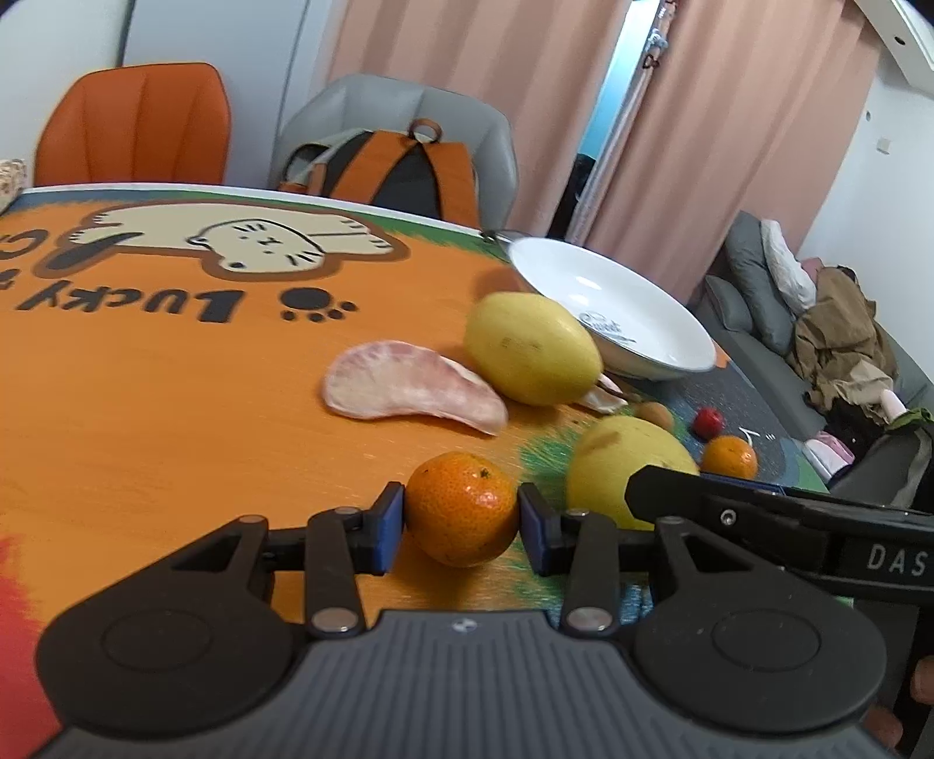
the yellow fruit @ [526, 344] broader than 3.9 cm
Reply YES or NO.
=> YES
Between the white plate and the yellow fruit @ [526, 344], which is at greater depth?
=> the white plate
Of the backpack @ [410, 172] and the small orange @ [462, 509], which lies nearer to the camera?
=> the small orange
